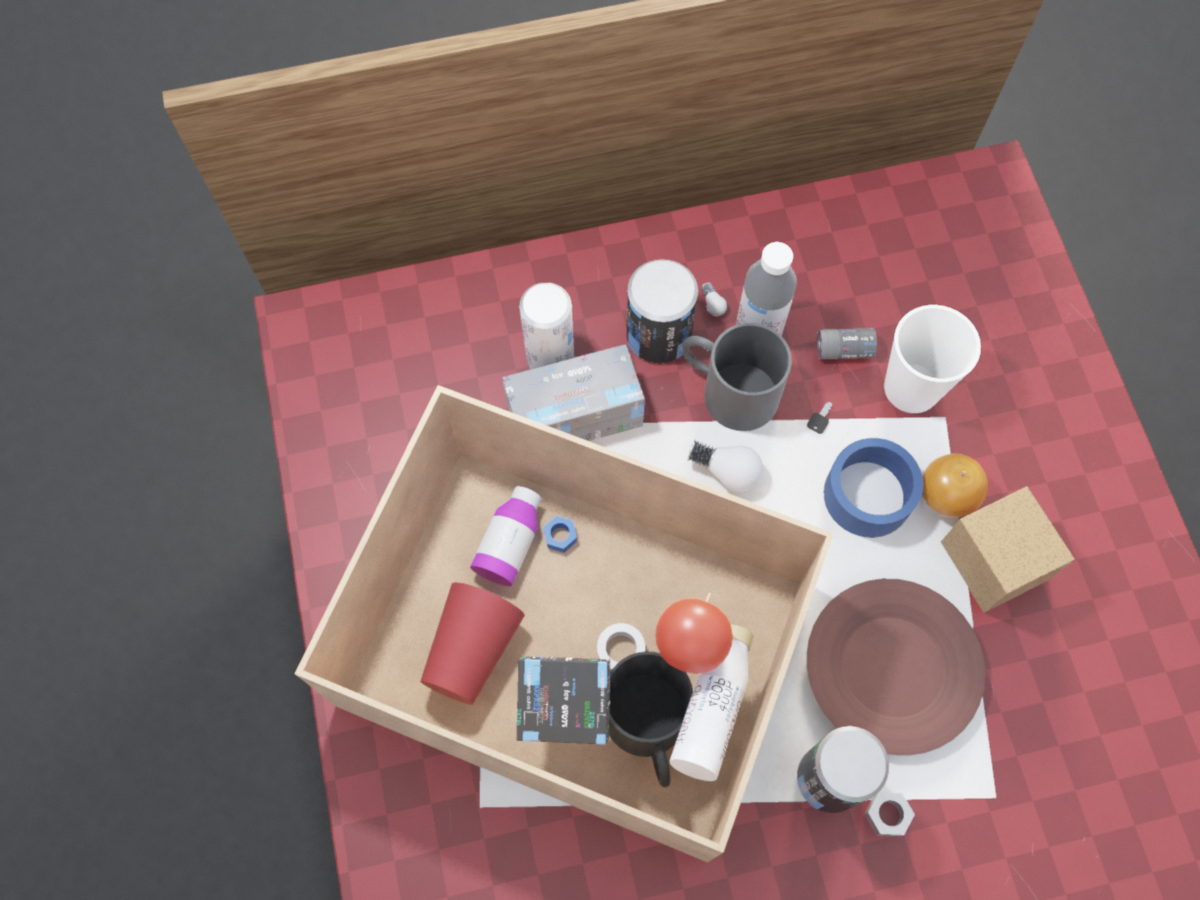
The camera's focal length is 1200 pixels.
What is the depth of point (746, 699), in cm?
121.4
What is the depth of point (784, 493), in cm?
129.8
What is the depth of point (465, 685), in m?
1.158
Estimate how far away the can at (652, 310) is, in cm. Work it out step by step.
True span: about 7.0 cm
Opposite edges: (627, 308), (694, 314)
Span in the image = sqrt((694 - 627)^2 + (314 - 308)^2) = 67 px
Distance from the camera = focal length * true span / span in the image = 1200 * 7.0 / 67 = 125.4 cm
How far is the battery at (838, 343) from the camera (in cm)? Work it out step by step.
True span: about 6.5 cm
Opposite edges: (817, 344), (876, 342)
Span in the image = sqrt((876 - 817)^2 + (344 - 342)^2) = 59 px
Distance from the camera = focal length * true span / span in the image = 1200 * 6.5 / 59 = 132.2 cm
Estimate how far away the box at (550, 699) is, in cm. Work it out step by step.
True span: about 8.4 cm
Opposite edges: (517, 698), (609, 701)
Span in the image = sqrt((609 - 517)^2 + (701 - 698)^2) = 92 px
Distance from the camera = focal length * true span / span in the image = 1200 * 8.4 / 92 = 109.6 cm
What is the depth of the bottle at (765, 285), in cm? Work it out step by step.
True span: about 5.2 cm
Opposite edges: (745, 280), (793, 292)
Span in the image = sqrt((793 - 745)^2 + (292 - 280)^2) = 49 px
Distance from the camera = focal length * true span / span in the image = 1200 * 5.2 / 49 = 127.3 cm
